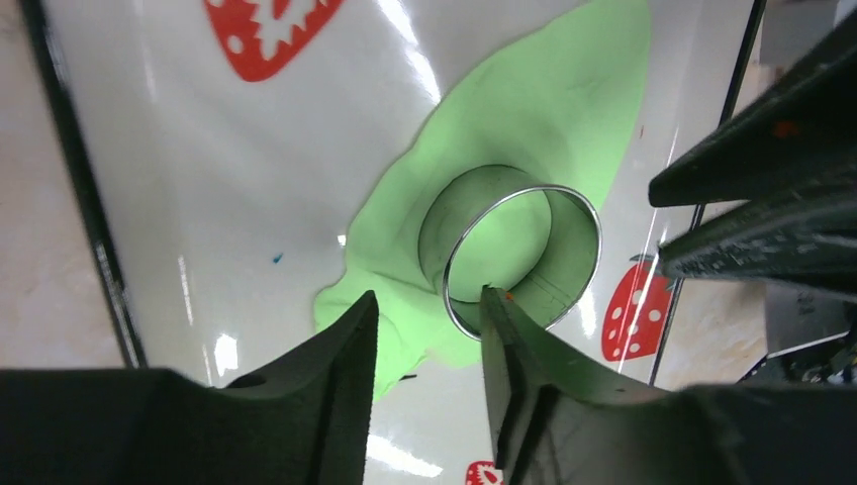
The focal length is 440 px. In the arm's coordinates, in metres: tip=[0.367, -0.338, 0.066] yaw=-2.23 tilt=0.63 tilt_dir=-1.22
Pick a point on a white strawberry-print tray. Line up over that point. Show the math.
White strawberry-print tray: at (251, 116)
Going straight down, the gripper lands at: (400, 258)
Offset right in the picture ≈ -0.052 m
Offset up in the picture ≈ 0.059 m
Picture right, in the arm's axes = (cos(yaw), sin(yaw)) = (cos(-2.23), sin(-2.23)) = (-0.612, -0.790)
Picture up, in the arm's axes = (-sin(yaw), cos(yaw)) = (0.790, -0.612)
Move = offset right * picture right + offset up * picture up = -0.052 * (-0.612, -0.790) + 0.059 * (0.790, -0.612) = (0.078, 0.005) m
New position = tip + move = (0.367, -0.338) + (0.078, 0.005) = (0.445, -0.333) m
Distance to move = sqrt(0.078^2 + 0.005^2) = 0.078 m
Lined up before the move (within 0.02 m)? 0.078 >= 0.02, so no
